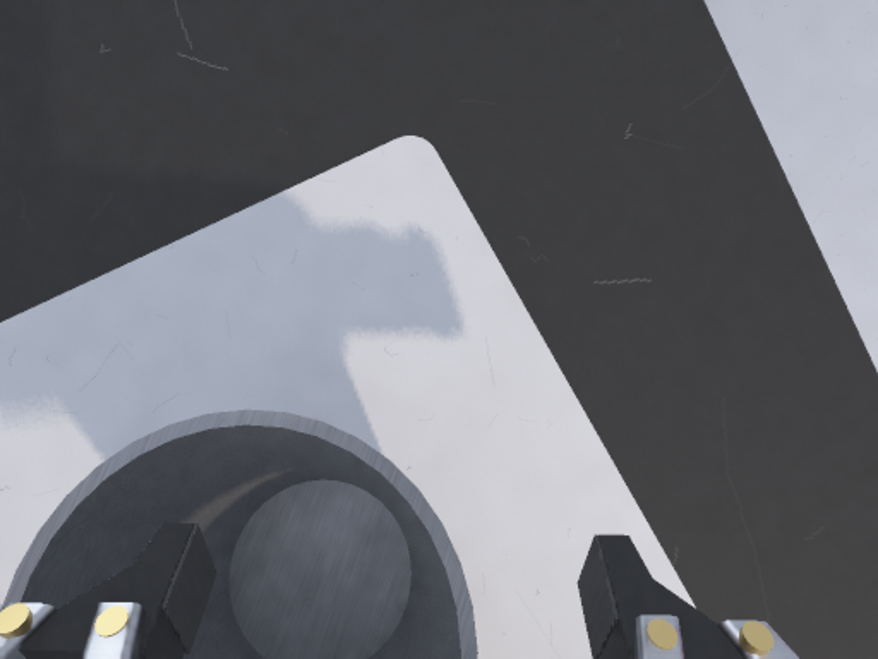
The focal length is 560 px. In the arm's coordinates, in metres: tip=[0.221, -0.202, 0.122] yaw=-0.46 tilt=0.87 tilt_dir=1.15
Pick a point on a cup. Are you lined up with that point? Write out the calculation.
Cup: pixel (270, 541)
Where the gripper would land if lowered vertically: (409, 530)
Gap right in the image ≈ -0.045 m
Gap up in the image ≈ -0.009 m
Image right, in the arm's axes = (cos(yaw), sin(yaw)) = (cos(-0.46), sin(-0.46)) = (0.896, -0.444)
Image up, in the arm's axes = (-sin(yaw), cos(yaw)) = (0.444, 0.896)
Move = gap right × image right + gap up × image up = -0.045 × (0.896, -0.444) + (-0.009) × (0.444, 0.896) = (-0.044, 0.012) m
Goal = tip + move = (0.221, -0.202) + (-0.044, 0.012) = (0.177, -0.190) m
Length of the move = √((-0.044)² + 0.012²) = 0.046 m
Lined up (within 0.02 m)? 0.046 ≥ 0.02, so no
